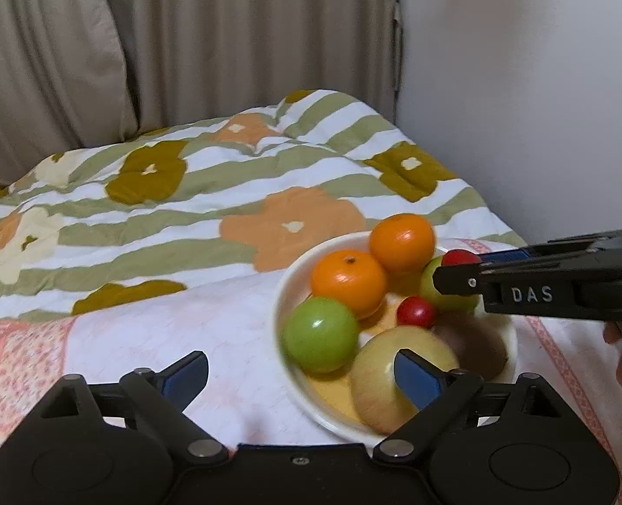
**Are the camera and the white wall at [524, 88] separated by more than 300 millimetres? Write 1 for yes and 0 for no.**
1

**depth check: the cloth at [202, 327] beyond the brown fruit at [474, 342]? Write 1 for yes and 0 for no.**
1

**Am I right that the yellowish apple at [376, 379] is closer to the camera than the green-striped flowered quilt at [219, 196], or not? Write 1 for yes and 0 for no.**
1

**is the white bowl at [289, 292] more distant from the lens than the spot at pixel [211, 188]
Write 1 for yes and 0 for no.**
0

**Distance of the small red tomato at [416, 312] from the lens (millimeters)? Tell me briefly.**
242 millimetres.

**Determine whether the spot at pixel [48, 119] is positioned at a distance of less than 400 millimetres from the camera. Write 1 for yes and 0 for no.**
0

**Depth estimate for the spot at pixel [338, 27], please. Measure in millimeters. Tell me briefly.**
Close to 1058 millimetres.

